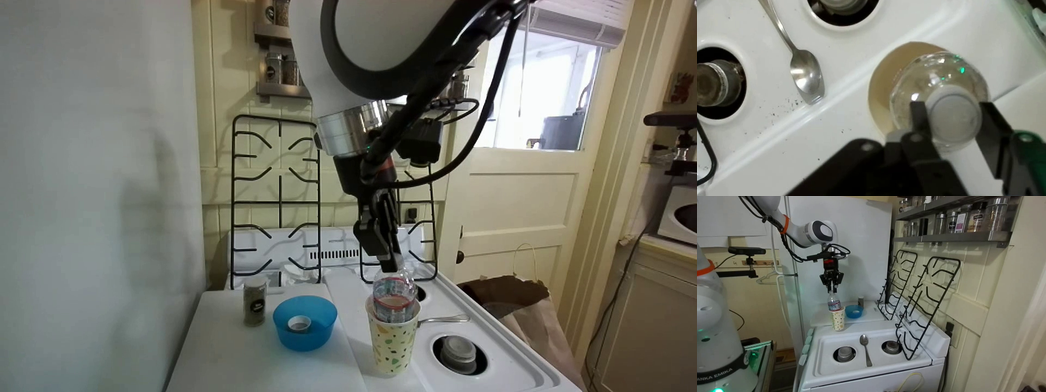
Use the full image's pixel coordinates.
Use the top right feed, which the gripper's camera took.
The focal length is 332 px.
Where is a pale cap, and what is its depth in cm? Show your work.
Location: (954, 114)
Endpoints: (947, 84), (962, 144)
Span in the image = √((962 − 947)² + (144 − 84)²) = 62 px
Real span ≈ 3.0 cm
Distance from the camera = focal length × real span / span in the image = 332 × 3.0 / 62 = 16.1 cm
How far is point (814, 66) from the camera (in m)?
0.417
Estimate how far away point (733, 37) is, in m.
0.456
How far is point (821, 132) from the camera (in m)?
0.411
